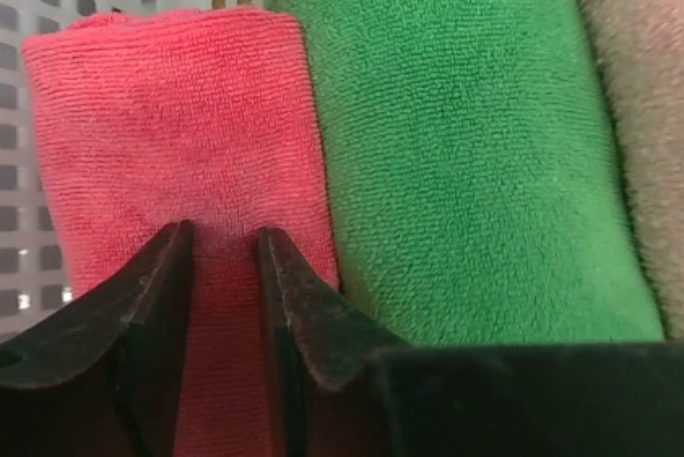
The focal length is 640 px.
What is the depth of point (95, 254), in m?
0.140
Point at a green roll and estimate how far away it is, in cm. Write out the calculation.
Location: (480, 220)
Edge pixels: (326, 161), (600, 87)
Apparent size = √((600 - 326)² + (161 - 87)²) = 284 px
True size ≈ 5.9 cm
Depth = focal length × true size / apparent size = 640 × 5.9 / 284 = 13.3 cm
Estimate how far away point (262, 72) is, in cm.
13.5
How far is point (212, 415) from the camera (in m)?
0.135
